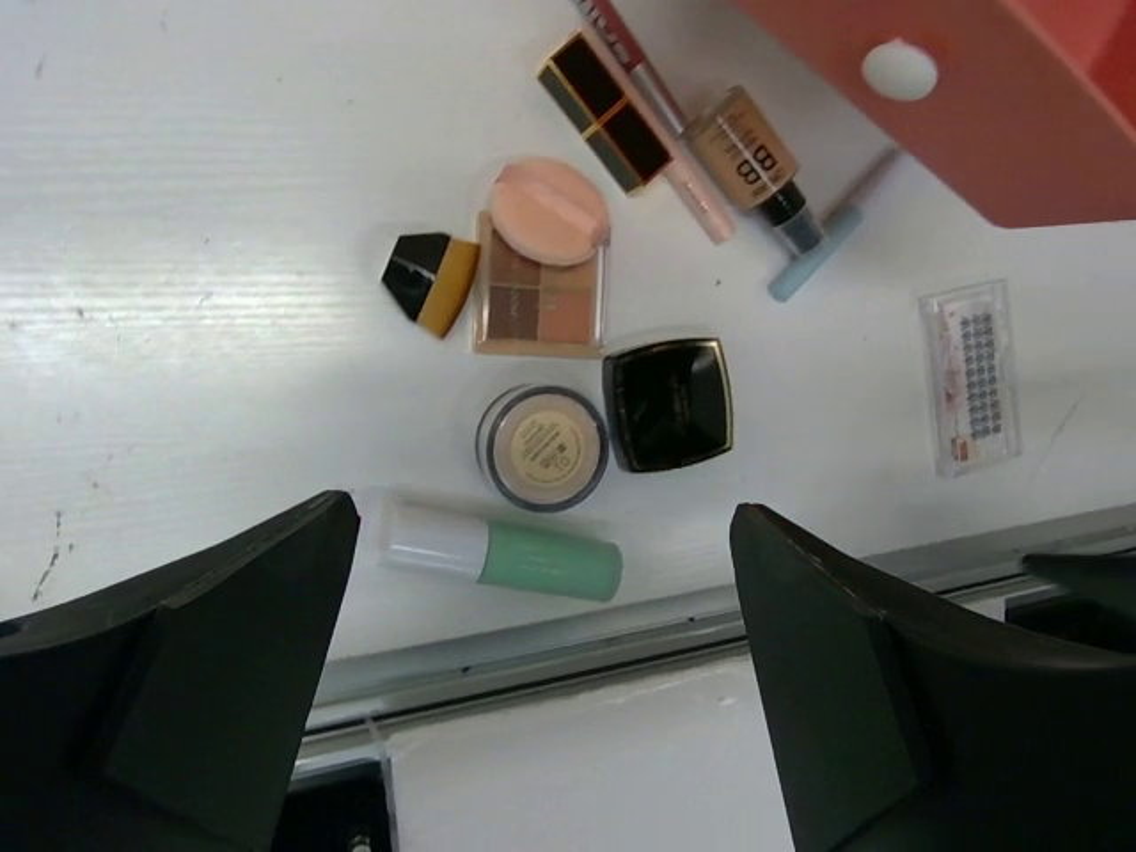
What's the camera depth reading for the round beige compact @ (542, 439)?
Looks like 33.3cm.
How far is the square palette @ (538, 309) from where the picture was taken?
The camera is 34.6cm from the square palette @ (538, 309).
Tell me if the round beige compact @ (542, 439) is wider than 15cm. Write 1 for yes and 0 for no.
0
